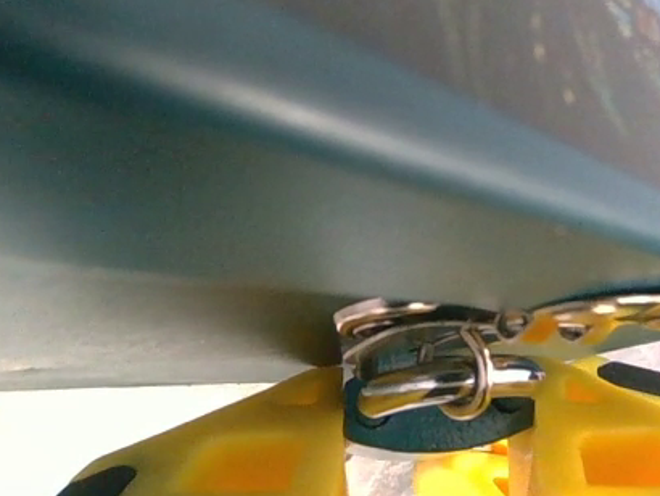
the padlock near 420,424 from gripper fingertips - 13mm.
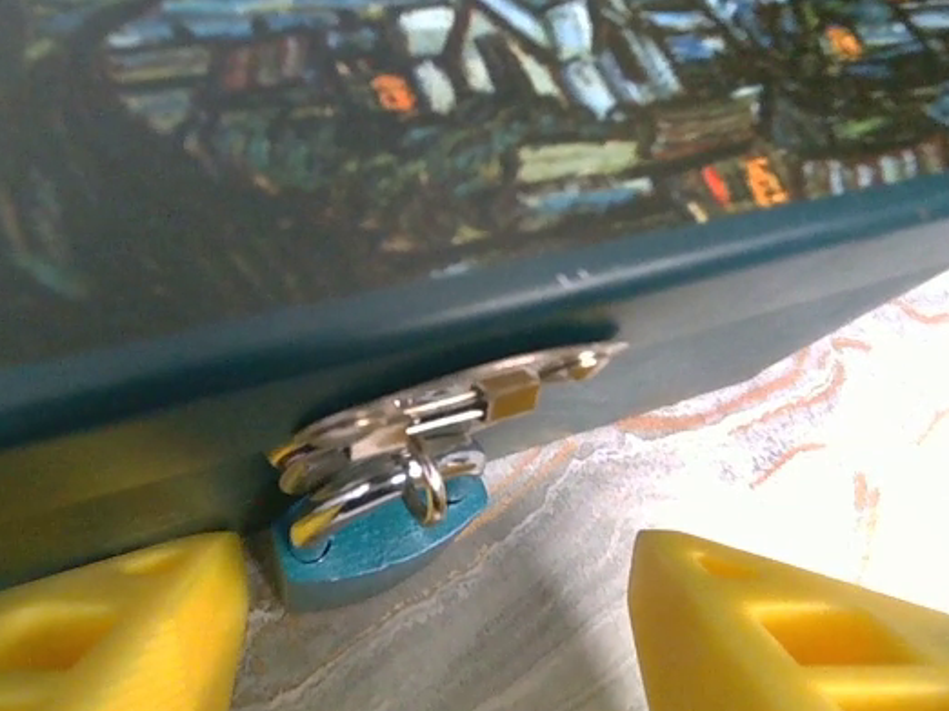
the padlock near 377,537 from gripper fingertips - 13mm.
